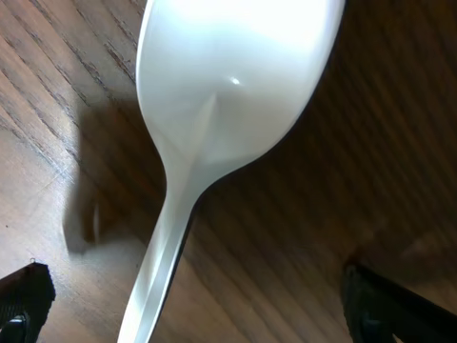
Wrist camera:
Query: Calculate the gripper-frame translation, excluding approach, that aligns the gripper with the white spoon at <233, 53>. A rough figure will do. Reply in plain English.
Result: Shift 1 centimeter to the right and 7 centimeters up.
